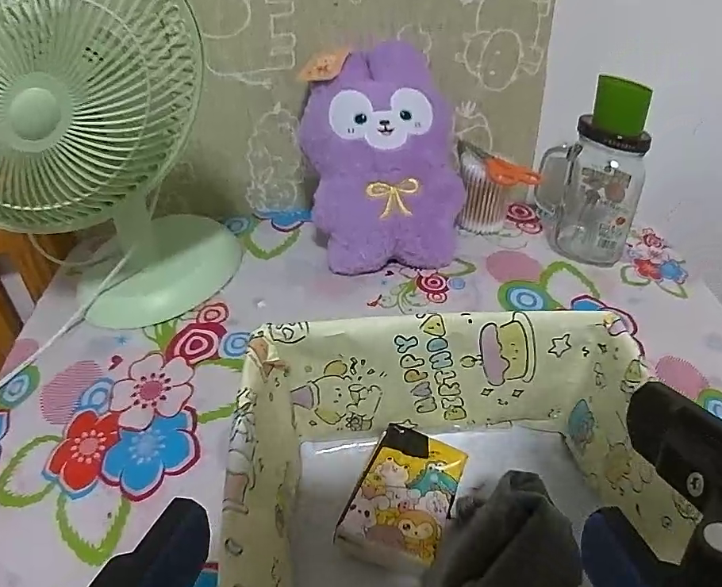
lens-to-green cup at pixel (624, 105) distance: 36.6 cm
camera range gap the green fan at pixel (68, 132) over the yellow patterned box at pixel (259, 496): 7.5 cm
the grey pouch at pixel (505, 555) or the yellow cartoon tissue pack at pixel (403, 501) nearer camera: the grey pouch
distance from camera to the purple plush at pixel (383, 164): 40.4 cm
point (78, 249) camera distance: 51.4 cm
